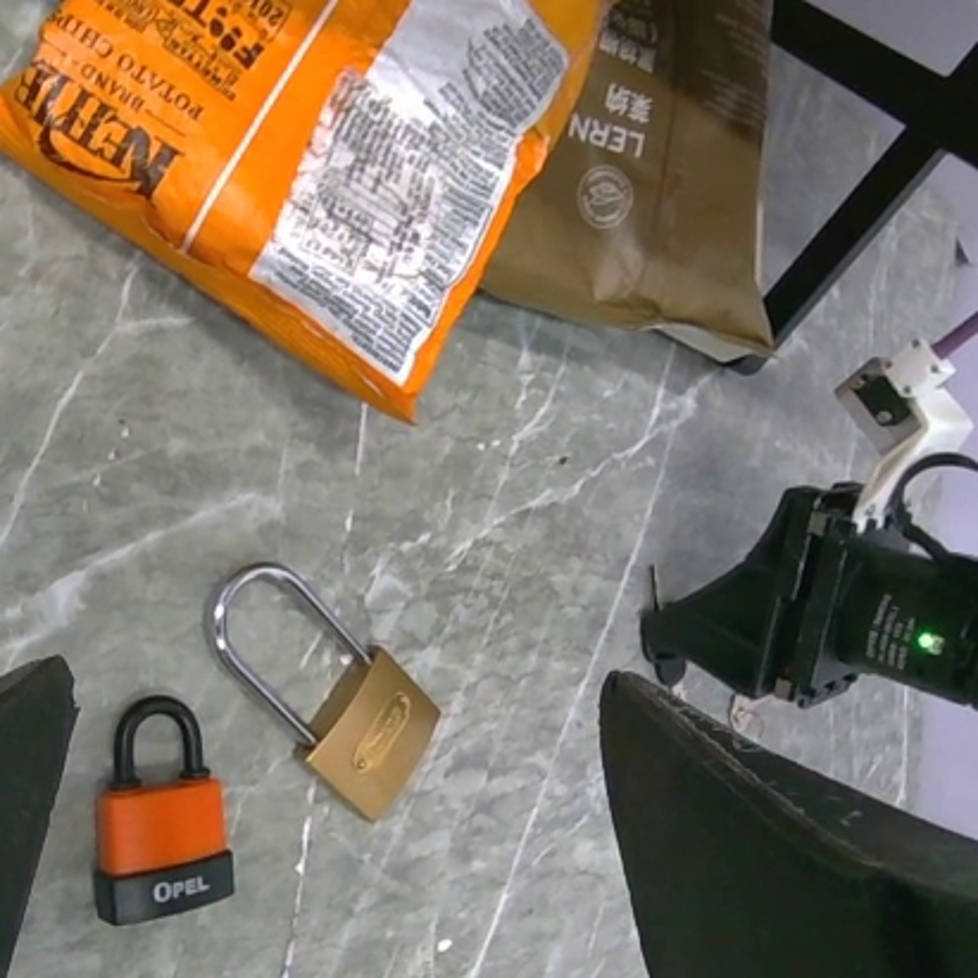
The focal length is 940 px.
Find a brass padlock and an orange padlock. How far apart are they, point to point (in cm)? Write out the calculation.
Brass padlock: at (365, 738), depth ≈ 37.1 cm
Orange padlock: at (165, 855), depth ≈ 31.0 cm
Gap in the image plane ≈ 7.2 cm
Depth gap = 37.1 - 31.0 = 6.1 cm
Distance = √(gap in the image plane² + depth gap²) = √(7.2² + 6.1²) = 9.4 cm
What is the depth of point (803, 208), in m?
0.626
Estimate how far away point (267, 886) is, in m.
0.360
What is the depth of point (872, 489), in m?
0.406
